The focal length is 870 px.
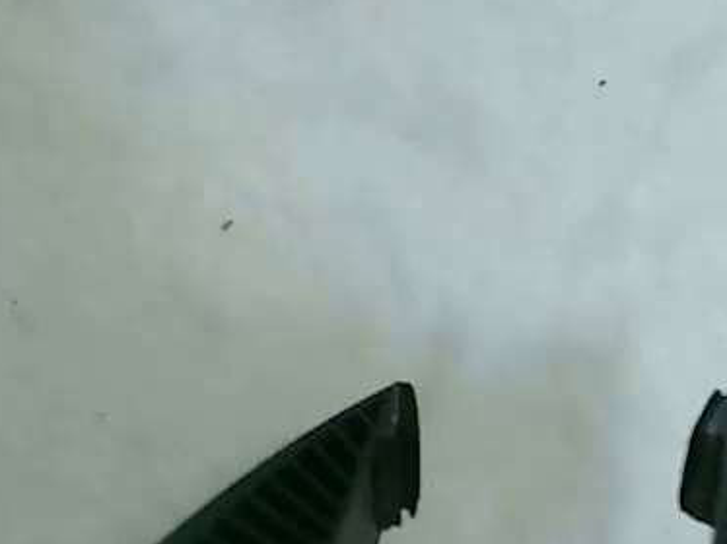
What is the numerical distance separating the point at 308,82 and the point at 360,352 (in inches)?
1.90

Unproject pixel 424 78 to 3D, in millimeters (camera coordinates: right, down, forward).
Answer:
(11, -34, 156)

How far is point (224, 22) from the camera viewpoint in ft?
0.52

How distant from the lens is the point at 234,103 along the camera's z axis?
0.16 metres

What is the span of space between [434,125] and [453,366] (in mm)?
43

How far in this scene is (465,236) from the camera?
15.3 centimetres

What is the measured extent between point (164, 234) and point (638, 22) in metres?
0.09

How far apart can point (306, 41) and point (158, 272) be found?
0.157ft

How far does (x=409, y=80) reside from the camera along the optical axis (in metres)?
0.16

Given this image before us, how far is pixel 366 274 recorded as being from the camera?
6.02 inches

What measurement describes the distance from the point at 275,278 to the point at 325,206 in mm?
15

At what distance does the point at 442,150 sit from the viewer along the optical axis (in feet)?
0.51

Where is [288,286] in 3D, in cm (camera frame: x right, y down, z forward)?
(-1.3, 0.3, 15.3)

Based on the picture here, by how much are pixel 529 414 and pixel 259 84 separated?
0.07 m

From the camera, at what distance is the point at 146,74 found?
159 mm

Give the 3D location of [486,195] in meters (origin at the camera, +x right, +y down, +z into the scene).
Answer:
(0.022, -0.014, 0.153)

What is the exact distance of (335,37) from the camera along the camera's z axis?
158mm

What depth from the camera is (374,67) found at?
0.16 metres
